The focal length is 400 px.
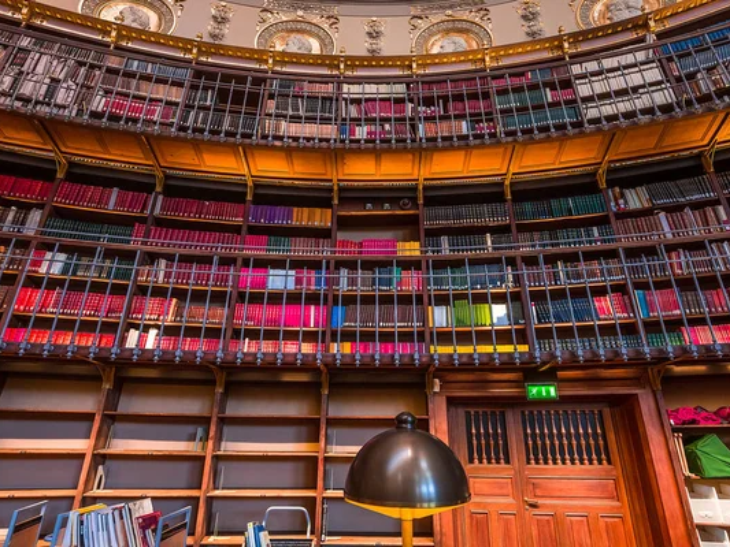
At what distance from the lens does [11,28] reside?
396 cm

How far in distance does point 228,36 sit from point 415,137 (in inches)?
125

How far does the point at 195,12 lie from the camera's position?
5394mm

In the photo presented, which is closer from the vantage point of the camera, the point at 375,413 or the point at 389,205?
the point at 375,413

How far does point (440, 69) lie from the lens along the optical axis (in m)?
5.13

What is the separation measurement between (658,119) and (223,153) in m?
4.12

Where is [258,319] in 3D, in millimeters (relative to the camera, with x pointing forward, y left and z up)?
(3587, 961, -415)

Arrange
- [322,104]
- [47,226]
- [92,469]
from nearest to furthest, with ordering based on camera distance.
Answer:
[92,469], [47,226], [322,104]

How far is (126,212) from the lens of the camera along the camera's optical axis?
157 inches

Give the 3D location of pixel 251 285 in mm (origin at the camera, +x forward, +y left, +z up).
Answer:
(3744, 1068, -111)

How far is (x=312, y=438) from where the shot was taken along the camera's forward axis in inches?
138

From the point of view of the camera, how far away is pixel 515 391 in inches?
130

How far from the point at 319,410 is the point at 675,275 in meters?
3.33

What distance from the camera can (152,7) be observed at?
5271 millimetres

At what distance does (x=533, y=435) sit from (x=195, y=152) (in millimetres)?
4223

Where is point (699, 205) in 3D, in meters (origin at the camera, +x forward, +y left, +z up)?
(3.76, -3.21, 0.65)

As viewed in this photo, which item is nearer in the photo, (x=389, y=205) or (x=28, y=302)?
(x=28, y=302)

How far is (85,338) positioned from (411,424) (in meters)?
3.64

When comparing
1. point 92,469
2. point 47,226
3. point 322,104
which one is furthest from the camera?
point 322,104

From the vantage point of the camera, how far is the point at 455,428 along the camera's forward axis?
3531 millimetres

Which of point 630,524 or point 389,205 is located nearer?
point 630,524

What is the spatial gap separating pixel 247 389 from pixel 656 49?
5.44 m

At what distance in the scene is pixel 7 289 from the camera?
3.42m
